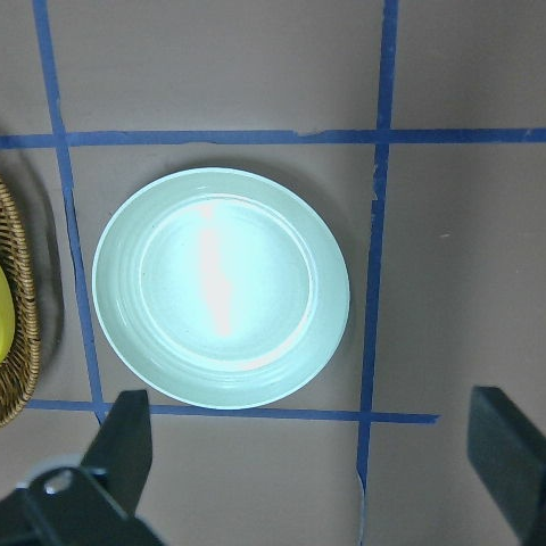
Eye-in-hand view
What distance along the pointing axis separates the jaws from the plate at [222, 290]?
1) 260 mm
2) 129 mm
1
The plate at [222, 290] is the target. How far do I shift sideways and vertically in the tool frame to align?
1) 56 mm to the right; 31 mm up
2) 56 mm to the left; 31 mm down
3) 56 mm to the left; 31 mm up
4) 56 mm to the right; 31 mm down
2
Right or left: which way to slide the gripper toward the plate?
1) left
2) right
1
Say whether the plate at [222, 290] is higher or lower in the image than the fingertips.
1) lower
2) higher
2
